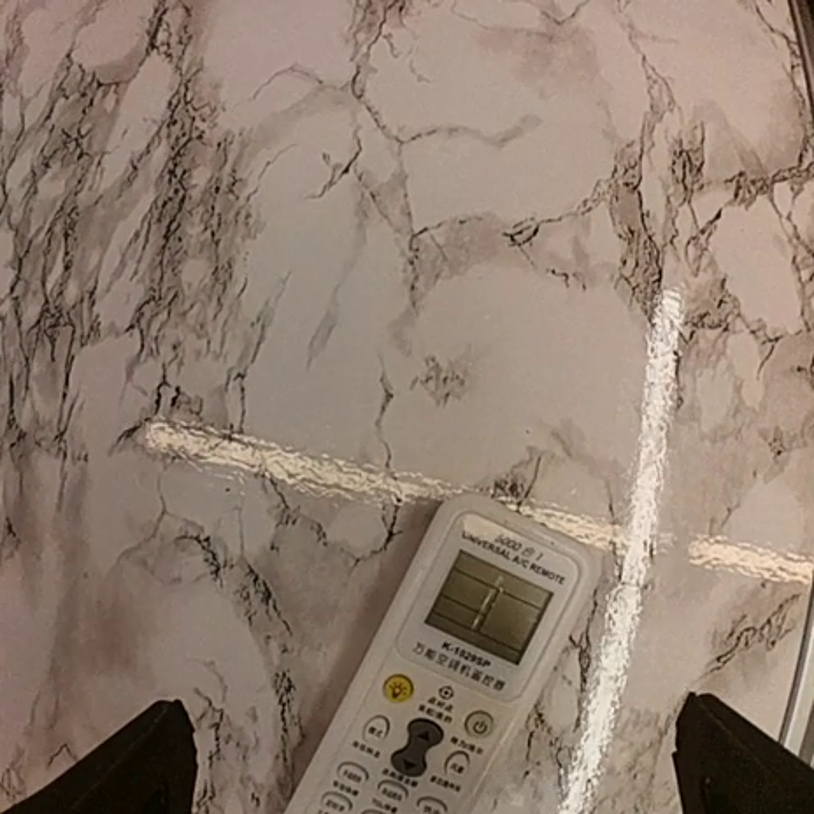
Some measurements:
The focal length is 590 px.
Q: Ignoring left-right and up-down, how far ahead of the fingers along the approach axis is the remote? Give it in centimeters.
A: 5.1
